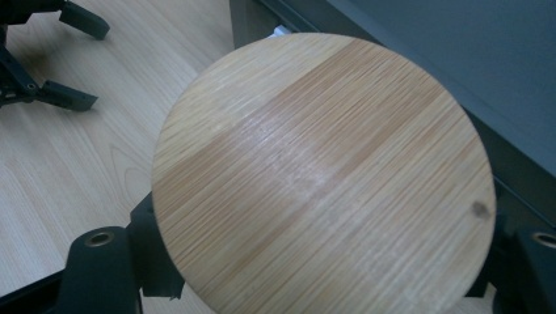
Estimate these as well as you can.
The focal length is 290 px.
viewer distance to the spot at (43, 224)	22.6 centimeters
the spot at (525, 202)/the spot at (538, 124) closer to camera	the spot at (525, 202)
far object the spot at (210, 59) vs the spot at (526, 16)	the spot at (210, 59)
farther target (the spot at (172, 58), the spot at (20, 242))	the spot at (172, 58)
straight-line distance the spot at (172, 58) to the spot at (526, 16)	29.5 centimeters
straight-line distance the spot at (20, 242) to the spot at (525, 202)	32.4 centimeters
